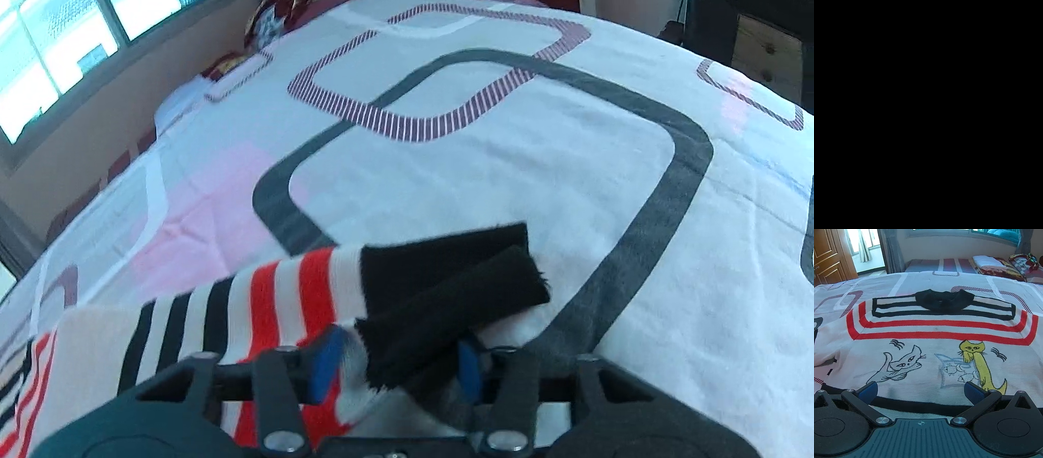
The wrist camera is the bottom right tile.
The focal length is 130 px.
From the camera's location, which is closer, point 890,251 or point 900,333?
point 900,333

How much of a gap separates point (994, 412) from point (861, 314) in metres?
0.352

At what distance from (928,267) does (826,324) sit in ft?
4.568

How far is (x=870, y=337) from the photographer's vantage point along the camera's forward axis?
0.847 feet

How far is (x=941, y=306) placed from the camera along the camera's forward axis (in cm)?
31.3

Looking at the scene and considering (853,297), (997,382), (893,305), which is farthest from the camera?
(853,297)

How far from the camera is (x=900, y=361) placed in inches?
8.59

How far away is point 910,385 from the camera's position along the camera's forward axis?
0.620ft

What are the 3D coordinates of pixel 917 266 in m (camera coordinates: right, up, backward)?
(-0.119, 0.957, -1.427)

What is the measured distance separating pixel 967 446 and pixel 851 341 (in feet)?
0.925

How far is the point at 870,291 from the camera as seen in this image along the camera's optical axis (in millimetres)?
421

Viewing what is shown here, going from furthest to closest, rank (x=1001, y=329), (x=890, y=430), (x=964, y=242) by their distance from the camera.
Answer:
(x=964, y=242) → (x=1001, y=329) → (x=890, y=430)

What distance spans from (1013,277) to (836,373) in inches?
58.41

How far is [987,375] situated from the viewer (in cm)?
19.1

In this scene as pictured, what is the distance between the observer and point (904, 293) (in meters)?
0.380

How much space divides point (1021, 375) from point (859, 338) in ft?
1.070

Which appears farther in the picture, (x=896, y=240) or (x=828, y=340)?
(x=896, y=240)

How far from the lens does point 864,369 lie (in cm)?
20.9

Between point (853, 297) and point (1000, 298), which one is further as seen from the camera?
point (853, 297)

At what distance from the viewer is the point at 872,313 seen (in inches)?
12.33

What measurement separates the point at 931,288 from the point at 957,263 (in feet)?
4.678

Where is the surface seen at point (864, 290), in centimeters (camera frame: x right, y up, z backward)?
(-24.1, 20.6, -43.2)

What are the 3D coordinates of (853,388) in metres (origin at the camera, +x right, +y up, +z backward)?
(-0.124, -0.074, -0.185)
